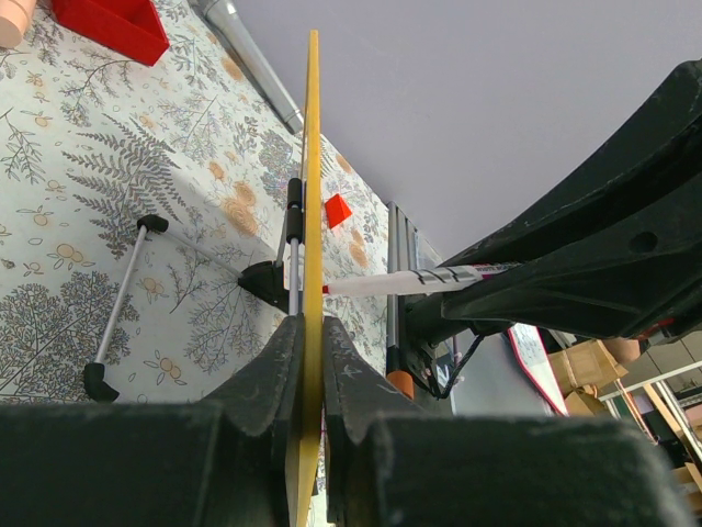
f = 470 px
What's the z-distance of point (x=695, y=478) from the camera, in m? Roughly 3.387 metres.
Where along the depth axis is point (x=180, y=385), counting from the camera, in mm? Roughly 300 millimetres.
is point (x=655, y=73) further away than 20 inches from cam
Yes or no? Yes.
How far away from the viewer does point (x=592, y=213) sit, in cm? Roughly 19.3 centimetres.
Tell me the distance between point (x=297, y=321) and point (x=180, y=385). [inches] Roughly 8.1 inches.
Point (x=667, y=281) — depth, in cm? Roughly 18.3 centimetres.
